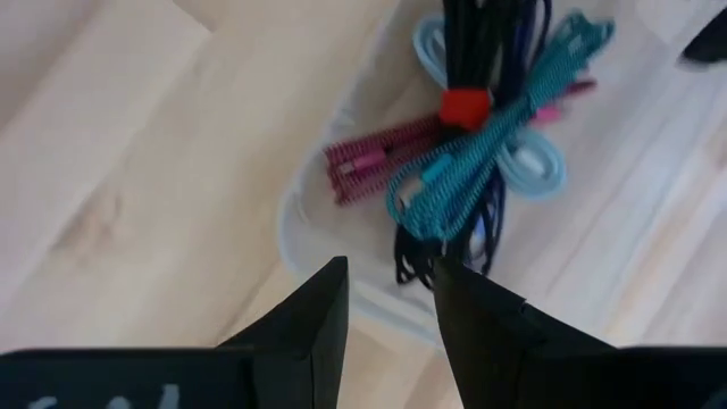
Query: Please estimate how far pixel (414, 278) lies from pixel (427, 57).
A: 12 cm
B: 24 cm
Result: A
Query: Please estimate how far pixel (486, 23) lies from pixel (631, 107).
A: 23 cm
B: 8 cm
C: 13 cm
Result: C
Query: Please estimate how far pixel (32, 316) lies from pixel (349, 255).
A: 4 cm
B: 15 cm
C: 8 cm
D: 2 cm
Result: B
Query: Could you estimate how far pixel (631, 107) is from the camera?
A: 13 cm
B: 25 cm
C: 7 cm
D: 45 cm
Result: B
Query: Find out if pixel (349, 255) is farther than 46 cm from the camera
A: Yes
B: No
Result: B
